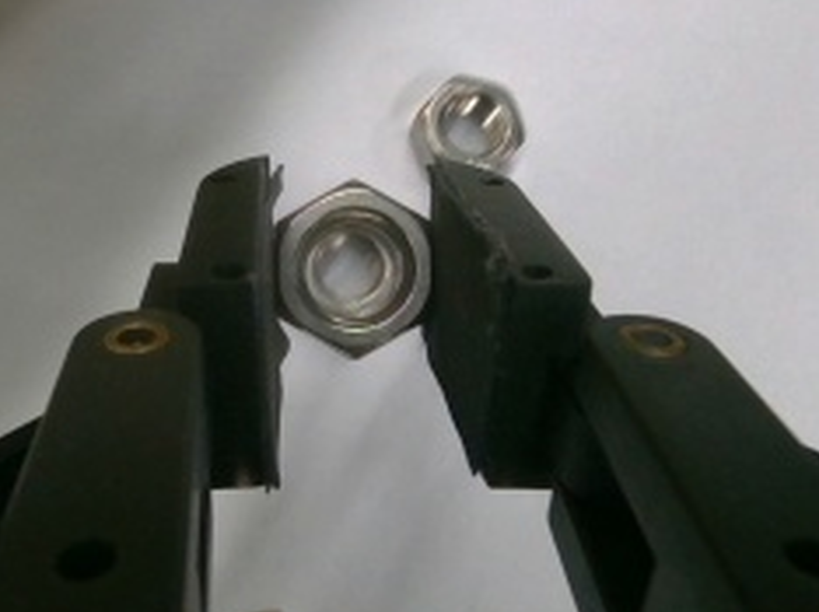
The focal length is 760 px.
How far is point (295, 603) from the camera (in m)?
0.15
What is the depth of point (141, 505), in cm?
5.9
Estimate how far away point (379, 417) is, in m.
0.16
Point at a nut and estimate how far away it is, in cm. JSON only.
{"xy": [463, 127], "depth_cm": 16.8}
